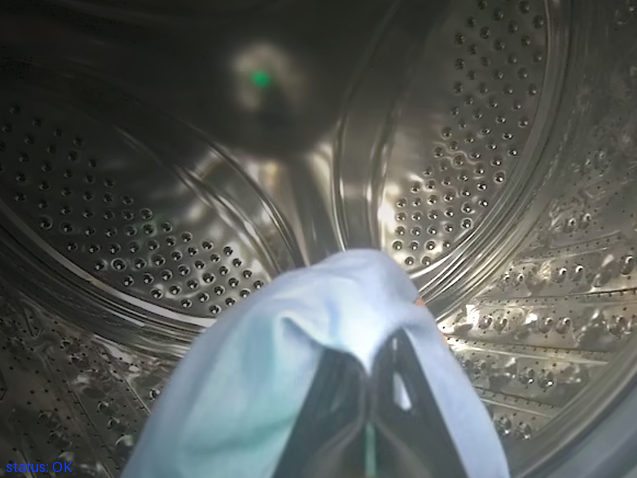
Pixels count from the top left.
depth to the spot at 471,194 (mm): 415
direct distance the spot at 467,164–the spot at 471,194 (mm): 26
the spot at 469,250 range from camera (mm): 434
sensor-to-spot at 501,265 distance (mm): 430
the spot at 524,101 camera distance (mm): 378
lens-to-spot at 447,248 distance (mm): 430
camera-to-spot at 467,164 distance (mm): 404
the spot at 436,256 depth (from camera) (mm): 426
